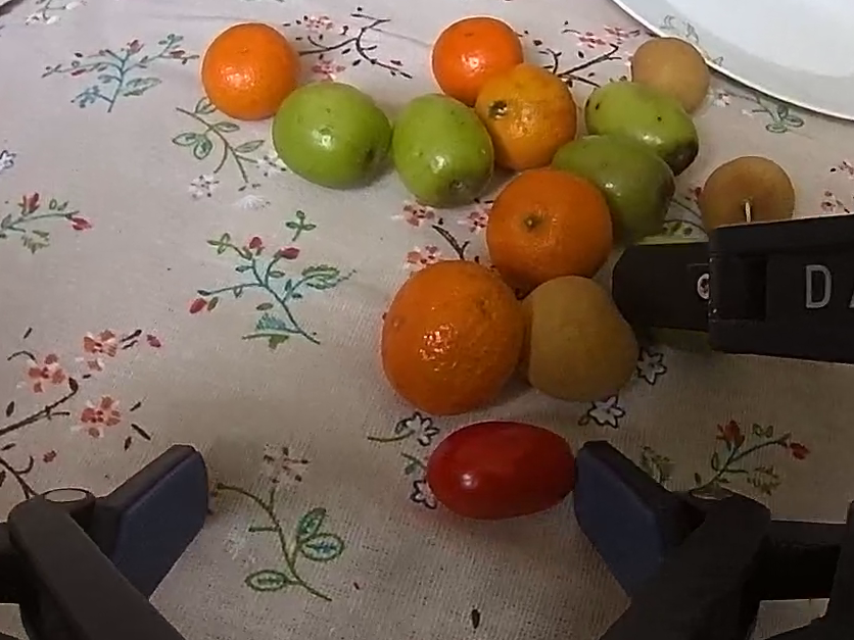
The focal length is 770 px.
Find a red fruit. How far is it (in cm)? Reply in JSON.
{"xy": [493, 469], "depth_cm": 14.9}
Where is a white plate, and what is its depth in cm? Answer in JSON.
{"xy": [789, 3], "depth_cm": 30.2}
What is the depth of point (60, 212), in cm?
20.7
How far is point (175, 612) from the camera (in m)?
0.140
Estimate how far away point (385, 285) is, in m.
0.197
